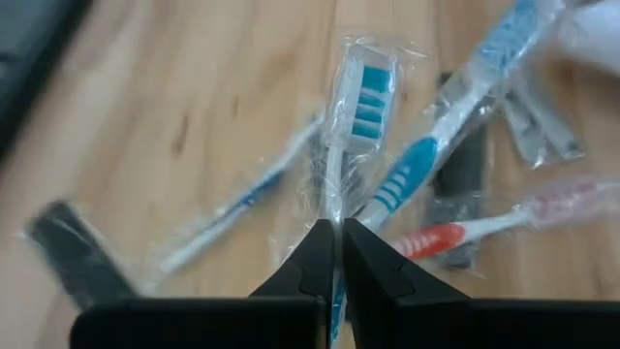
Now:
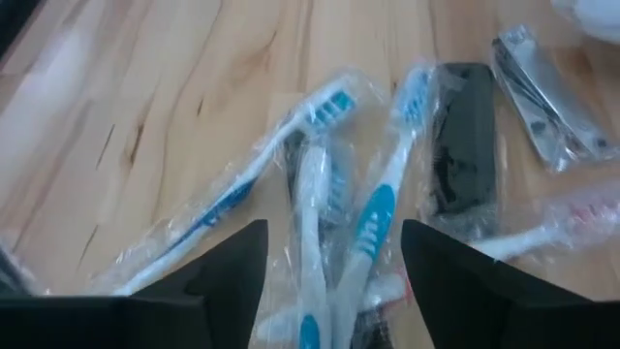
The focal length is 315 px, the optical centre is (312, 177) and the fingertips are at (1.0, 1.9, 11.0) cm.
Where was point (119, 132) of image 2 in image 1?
[168, 125]
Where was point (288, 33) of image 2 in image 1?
[312, 40]
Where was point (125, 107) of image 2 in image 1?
[172, 103]
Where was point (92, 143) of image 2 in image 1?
[145, 134]
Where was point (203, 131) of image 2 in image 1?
[240, 129]
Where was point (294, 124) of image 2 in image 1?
[319, 124]
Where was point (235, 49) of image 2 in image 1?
[266, 54]
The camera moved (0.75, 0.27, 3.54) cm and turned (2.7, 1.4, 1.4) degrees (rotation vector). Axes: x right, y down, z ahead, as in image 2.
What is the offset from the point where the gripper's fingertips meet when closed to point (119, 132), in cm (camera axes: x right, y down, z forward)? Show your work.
In image 1: (168, 125)
Lens distortion: small
Without the rotation = (168, 125) rotated by (-2.7, -1.4, -1.4) degrees = (158, 143)
Parallax in x = 158 − 119 = 39 px
Pixels from centre = 158 − 312 = -154 px
Depth = (focal length × move right − pixels from centre × move ahead) ÷ parallax = (315 × 0.75 − (-154) × 3.54) ÷ 39 = (236.25 − (-545.16)) ÷ 39 = 781.41 ÷ 39 = 20.0 cm
Right of the camera ≈ -12.4 cm
Down from the camera ≈ -2.9 cm
Offset = (right, down, depth) − fingertips = (-12.4, -2.9, 20.0) − (1.0, 1.9, 11.0) = (-13.4, -4.8, 9.0) cm
Between the fingers? no
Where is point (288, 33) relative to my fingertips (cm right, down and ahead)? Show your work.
In image 1: (312, 40)
Lens distortion: small
Without the rotation = (312, 40) rotated by (-2.7, -1.4, -1.4) degrees = (301, 57)
Parallax in y = 57 − 33 = 24 px
Pixels from centre = 57 − 177 = -120 px
Depth = (focal length × move down − pixels from centre × move ahead) ÷ parallax = (315 × 0.27 − (-120) × 3.54) ÷ 24 = (85.05 − (-424.8)) ÷ 24 = 509.85 ÷ 24 = 21.2 cm
Right of the camera = (x − centre x) × depth ÷ focal length = (288 − 312) × 21.2 ÷ 315 = -1.6 cm
Down from the camera = (y − centre y) × depth ÷ focal length = (33 − 177) × 21.2 ÷ 315 = -9.7 cm
Offset = (right, down, depth) − fingertips = (-1.6, -9.7, 21.2) − (1.0, 1.9, 11.0) = (-2.6, -11.6, 10.2) cm
Between the fingers? no
